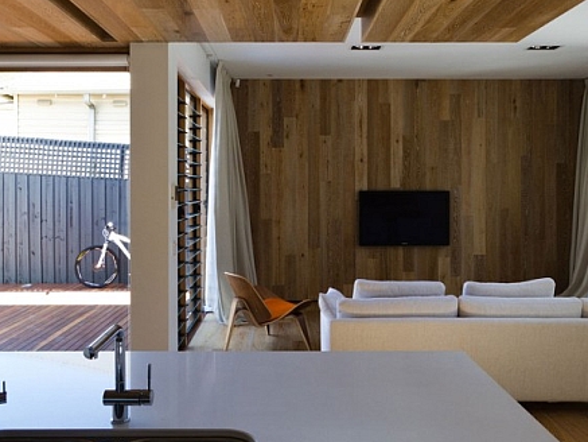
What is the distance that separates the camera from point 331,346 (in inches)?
169

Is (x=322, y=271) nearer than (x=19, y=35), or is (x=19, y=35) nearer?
(x=19, y=35)

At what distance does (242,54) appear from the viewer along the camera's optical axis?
6.50 m

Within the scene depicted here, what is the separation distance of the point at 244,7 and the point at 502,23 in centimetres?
91

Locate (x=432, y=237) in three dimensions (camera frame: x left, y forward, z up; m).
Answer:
(-1.60, 8.15, -0.19)

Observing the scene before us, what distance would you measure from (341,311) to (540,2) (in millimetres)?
2642

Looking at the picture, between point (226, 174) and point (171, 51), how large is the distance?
2.82 meters

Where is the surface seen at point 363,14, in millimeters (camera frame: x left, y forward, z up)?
(-239, 2344, 706)

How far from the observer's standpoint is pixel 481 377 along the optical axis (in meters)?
1.89

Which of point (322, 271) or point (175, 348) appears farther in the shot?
point (322, 271)

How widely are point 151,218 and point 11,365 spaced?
2.45 meters

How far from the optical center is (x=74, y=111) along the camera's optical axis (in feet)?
39.8

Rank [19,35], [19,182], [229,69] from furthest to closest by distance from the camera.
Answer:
1. [19,182]
2. [229,69]
3. [19,35]

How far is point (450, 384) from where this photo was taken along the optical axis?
1817mm

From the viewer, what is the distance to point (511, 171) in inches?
324

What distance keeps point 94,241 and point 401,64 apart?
4.59m

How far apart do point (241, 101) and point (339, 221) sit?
1802 mm

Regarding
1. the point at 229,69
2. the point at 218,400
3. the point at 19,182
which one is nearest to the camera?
the point at 218,400

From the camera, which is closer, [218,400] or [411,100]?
[218,400]

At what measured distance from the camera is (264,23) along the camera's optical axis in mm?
2343

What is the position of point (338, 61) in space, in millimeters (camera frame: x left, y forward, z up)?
(-443, 6888, 1596)

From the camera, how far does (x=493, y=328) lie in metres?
4.31

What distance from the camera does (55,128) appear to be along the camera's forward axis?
12270 mm
